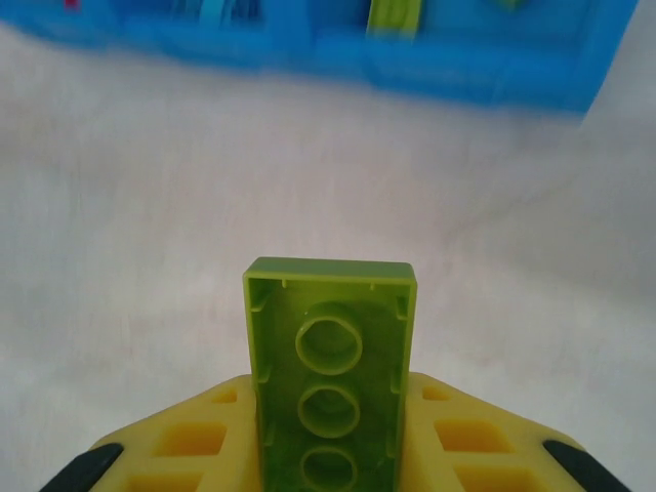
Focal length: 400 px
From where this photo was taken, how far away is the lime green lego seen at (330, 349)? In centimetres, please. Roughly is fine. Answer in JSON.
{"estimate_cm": 8}
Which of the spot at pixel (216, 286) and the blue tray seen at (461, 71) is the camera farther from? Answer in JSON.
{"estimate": "spot at pixel (216, 286)"}
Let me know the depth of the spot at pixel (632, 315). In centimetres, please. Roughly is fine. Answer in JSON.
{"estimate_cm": 20}
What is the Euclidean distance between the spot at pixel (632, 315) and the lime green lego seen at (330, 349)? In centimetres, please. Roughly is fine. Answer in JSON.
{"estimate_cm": 19}
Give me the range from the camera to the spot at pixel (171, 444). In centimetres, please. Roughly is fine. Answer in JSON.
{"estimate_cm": 7}
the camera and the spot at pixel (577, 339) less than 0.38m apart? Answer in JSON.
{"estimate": true}
